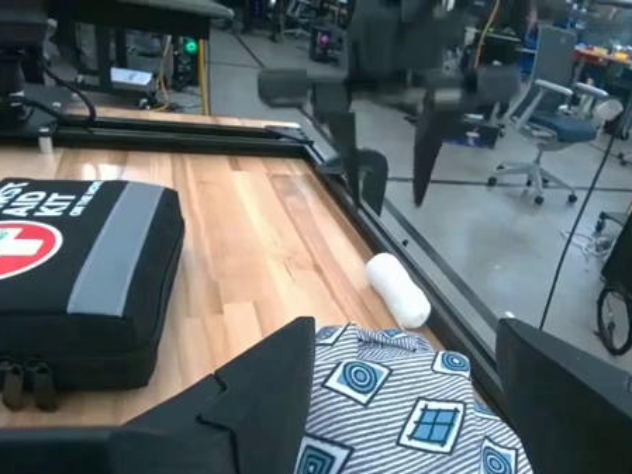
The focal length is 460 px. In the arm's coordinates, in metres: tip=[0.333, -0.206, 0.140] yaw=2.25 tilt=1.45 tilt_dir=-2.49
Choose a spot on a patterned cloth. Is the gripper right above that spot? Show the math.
Patterned cloth: at (407, 445)
Where the gripper would land: (376, 447)
Error right in the image ≈ 0.009 m
Error up in the image ≈ 0.005 m
Image right, in the arm's axes = (cos(yaw), sin(yaw)) = (cos(2.25), sin(2.25)) = (-0.628, 0.778)
Image up, in the arm's axes = (-sin(yaw), cos(yaw)) = (-0.778, -0.628)
Move = error right × image right + error up × image up = 0.009 × (-0.628, 0.778) + 0.005 × (-0.778, -0.628) = (-0.010, 0.004) m
Goal = tip + move = (0.333, -0.206) + (-0.010, 0.004) = (0.323, -0.202) m
Length of the move = √((-0.010)² + 0.004²) = 0.011 m
Lined up (within 0.02 m)? 0.011 < 0.02, so yes
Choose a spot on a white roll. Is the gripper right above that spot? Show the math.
White roll: at (394, 286)
Where the gripper would land: (376, 447)
Error right in the image ≈ 0.036 m
Error up in the image ≈ 0.231 m
Image right, in the arm's axes = (cos(yaw), sin(yaw)) = (cos(2.25), sin(2.25)) = (-0.628, 0.778)
Image up, in the arm's axes = (-sin(yaw), cos(yaw)) = (-0.778, -0.628)
Move = error right × image right + error up × image up = 0.036 × (-0.628, 0.778) + 0.231 × (-0.778, -0.628) = (-0.202, -0.117) m
Goal = tip + move = (0.333, -0.206) + (-0.202, -0.117) = (0.131, -0.323) m
Length of the move = √((-0.202)² + (-0.117)²) = 0.233 m
Lined up (within 0.02 m)? 0.233 ≥ 0.02, so no
